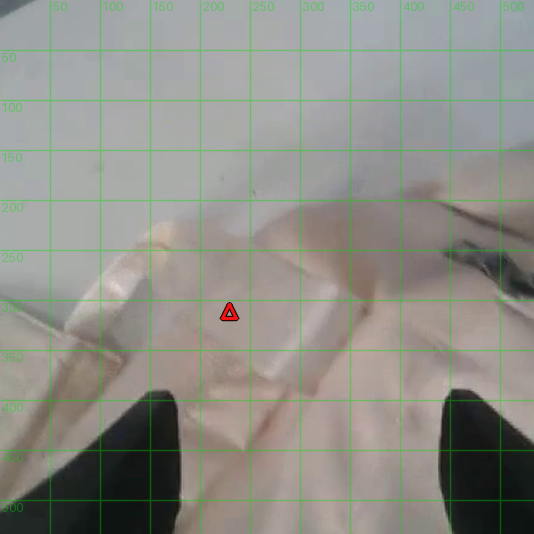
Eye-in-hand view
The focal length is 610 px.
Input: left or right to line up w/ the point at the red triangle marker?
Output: left
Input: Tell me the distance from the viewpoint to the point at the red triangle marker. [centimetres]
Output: 26.8
